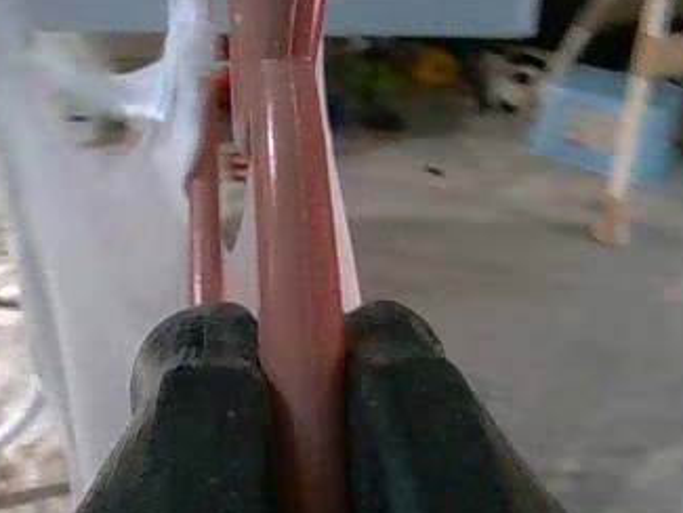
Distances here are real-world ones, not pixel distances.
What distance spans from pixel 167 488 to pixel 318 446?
1.7 cm

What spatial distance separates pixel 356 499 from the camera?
0.223 feet

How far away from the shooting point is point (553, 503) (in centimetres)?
6.7

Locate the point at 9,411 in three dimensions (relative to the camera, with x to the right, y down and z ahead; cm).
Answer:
(-48.2, 22.5, 119.2)

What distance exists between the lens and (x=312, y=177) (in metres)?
0.095

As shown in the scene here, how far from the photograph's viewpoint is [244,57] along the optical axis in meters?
0.106

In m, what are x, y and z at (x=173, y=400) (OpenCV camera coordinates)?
(-0.014, 0.012, 0.068)

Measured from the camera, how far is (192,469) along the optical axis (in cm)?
6.1

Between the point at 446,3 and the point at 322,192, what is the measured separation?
550mm

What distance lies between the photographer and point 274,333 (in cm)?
8.1

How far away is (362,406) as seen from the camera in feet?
0.240

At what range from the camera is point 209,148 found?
0.174 meters

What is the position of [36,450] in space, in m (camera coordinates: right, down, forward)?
(-0.421, 0.269, 1.132)

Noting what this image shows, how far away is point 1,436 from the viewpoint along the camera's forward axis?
40.73 inches
